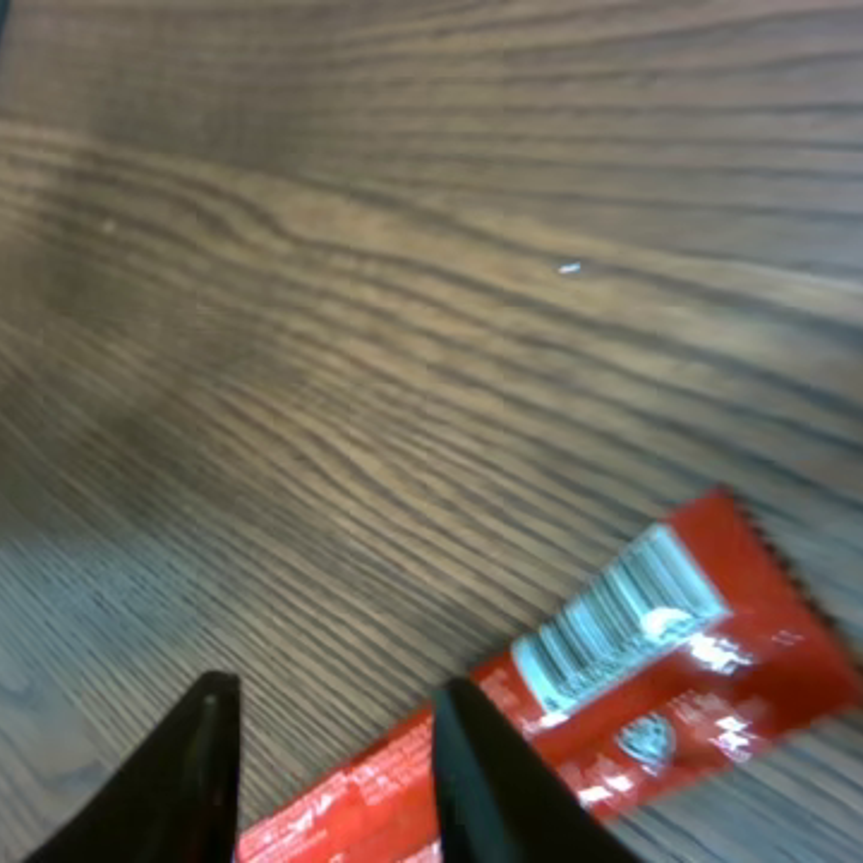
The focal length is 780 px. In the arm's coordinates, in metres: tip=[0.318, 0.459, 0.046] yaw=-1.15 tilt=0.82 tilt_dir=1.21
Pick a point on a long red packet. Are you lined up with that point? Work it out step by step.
Long red packet: at (682, 667)
Spot straight below the gripper: (506, 660)
Gap right in the image: about 0.029 m
Gap up in the image: about 0.003 m
Image right, in the arm's axes = (cos(yaw), sin(yaw)) = (cos(-1.15), sin(-1.15)) = (0.408, -0.913)
Image up, in the arm's axes = (-sin(yaw), cos(yaw)) = (0.913, 0.408)
Move = gap right * image right + gap up * image up = 0.029 * (0.408, -0.913) + 0.003 * (0.913, 0.408) = (0.015, -0.025) m
New position = tip + move = (0.318, 0.459) + (0.015, -0.025) = (0.333, 0.434) m
Distance to move = sqrt(0.015^2 + (-0.025)^2) = 0.029 m
Lined up (within 0.02 m)? 0.029 >= 0.02, so no
